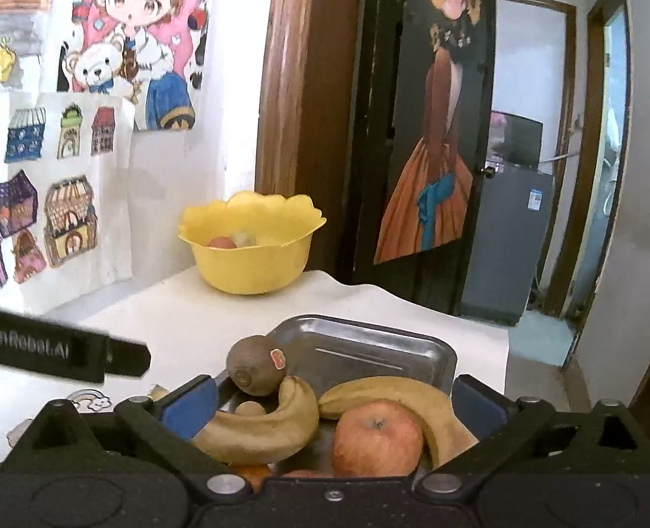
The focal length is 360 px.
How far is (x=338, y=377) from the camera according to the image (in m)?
0.344

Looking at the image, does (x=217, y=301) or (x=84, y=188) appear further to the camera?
(x=217, y=301)

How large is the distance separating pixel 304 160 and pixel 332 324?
0.307 m

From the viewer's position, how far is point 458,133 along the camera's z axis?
108.5cm

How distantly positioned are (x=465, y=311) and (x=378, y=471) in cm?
177.1

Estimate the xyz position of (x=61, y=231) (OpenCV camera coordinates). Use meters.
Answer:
(-0.312, -0.044, 0.354)

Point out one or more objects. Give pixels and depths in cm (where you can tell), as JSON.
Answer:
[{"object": "dark door", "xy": [429, 123], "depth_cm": 93.5}, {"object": "yellow bowl", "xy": [252, 241]}, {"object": "red apple", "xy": [377, 440], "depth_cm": 20.9}, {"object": "kiwi", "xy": [254, 364], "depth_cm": 29.7}, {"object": "metal tray", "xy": [365, 344], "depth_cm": 40.0}]

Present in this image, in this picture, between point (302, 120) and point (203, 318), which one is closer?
point (203, 318)

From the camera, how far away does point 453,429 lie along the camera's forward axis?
22.3 centimetres

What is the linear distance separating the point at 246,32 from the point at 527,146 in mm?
1883

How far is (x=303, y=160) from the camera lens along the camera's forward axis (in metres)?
0.600

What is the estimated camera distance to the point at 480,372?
1.219 feet

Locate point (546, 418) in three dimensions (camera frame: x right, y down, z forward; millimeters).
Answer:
(52, 36, 70)

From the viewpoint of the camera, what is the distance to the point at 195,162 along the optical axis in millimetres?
557

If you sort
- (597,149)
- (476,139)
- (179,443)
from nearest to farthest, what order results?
1. (179,443)
2. (476,139)
3. (597,149)

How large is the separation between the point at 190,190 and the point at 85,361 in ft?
1.603

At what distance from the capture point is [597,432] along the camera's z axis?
0.194 feet

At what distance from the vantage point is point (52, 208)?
337 mm
